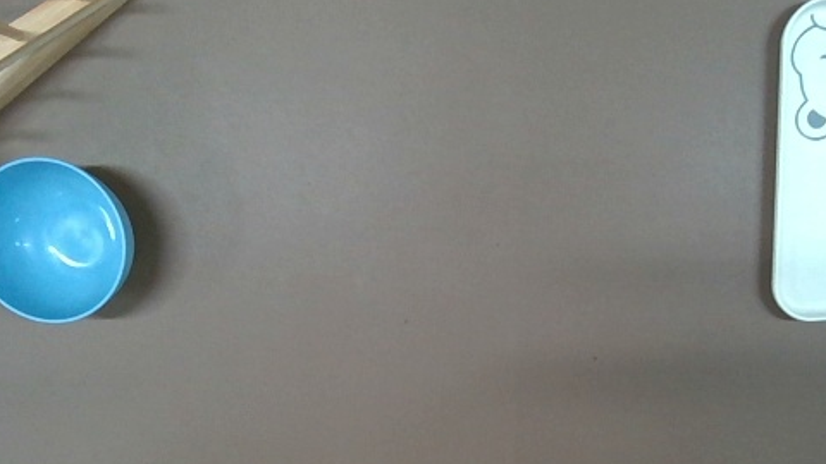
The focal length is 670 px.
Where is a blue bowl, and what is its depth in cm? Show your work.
Position in the image: (47, 231)
Opposite edges: (4, 305), (91, 175)
Size in pixels = sqrt((91 - 4)^2 + (305 - 175)^2) = 156 px
Real size ≈ 13.4 cm
Depth = focal length * real size / size in pixels = 670 * 13.4 / 156 = 57.6 cm
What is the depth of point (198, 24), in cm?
55.8
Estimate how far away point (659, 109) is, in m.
0.56
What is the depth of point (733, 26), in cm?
54.9
